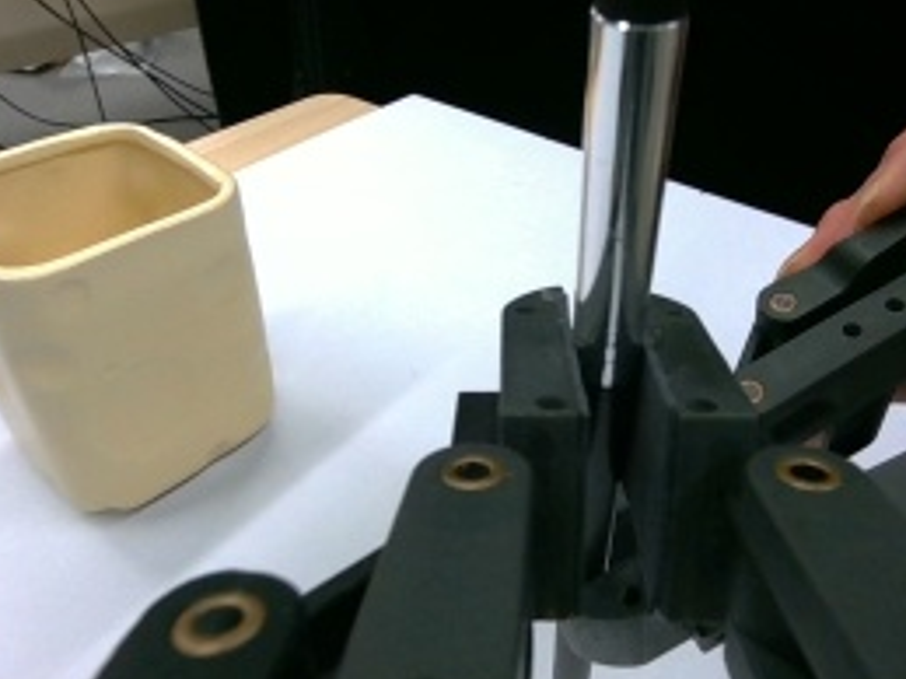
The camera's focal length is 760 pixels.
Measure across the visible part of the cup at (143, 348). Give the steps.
True size ≈ 12.8 cm
Opposite edges: (40, 142), (203, 467)
Apparent size = √((203 - 40)² + (467 - 142)²) = 364 px
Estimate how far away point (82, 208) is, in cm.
28.1
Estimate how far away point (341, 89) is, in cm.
141.9
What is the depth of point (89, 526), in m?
0.266
